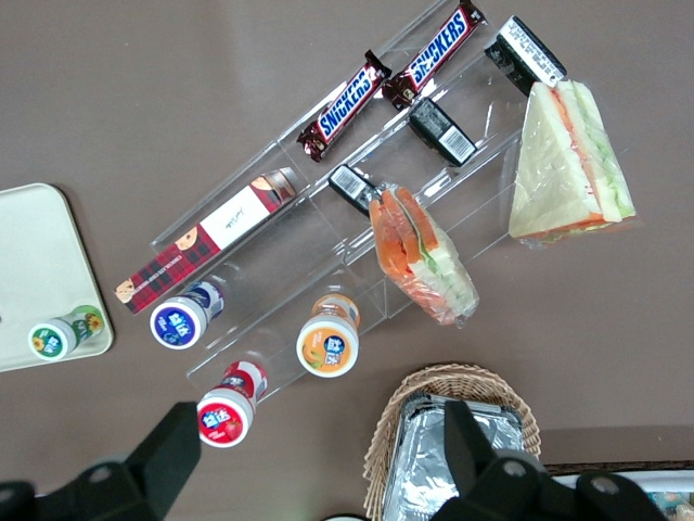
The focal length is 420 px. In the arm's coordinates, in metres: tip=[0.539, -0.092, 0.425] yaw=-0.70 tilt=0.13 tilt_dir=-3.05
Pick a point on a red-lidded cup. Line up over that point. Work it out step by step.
Red-lidded cup: pixel (223, 413)
Spot straight below the gripper: (374, 230)
Offset right in the picture ~ -0.132 m
Offset up in the picture ~ -0.136 m
Picture right, in the arm's axes = (cos(yaw), sin(yaw)) = (cos(-0.70), sin(-0.70)) = (0.765, -0.644)
Picture up, in the arm's axes = (-sin(yaw), cos(yaw)) = (0.644, 0.765)
Move = offset right * picture right + offset up * picture up = -0.132 * (0.765, -0.644) + (-0.136) * (0.644, 0.765) = (-0.189, -0.019) m
Target = tip + move = (0.539, -0.092) + (-0.189, -0.019) = (0.350, -0.111) m
Length of the move = sqrt((-0.189)**2 + (-0.019)**2) = 0.190 m
Lined up before the move (within 0.02 m)? 0.190 >= 0.02, so no
